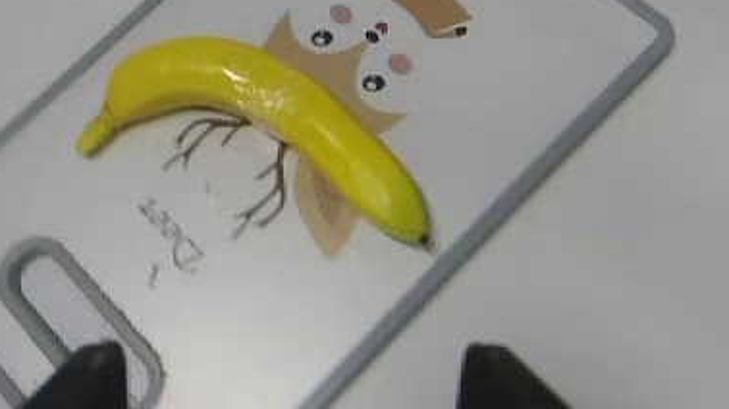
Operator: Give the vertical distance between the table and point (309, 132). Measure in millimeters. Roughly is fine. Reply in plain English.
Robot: Point (309, 132) is 34 millimetres above the table.
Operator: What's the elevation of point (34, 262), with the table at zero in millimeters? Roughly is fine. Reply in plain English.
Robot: Relative to the table, the height of point (34, 262) is 0 millimetres.
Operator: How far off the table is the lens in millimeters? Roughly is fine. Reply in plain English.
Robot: The lens's height over the table is 452 millimetres.
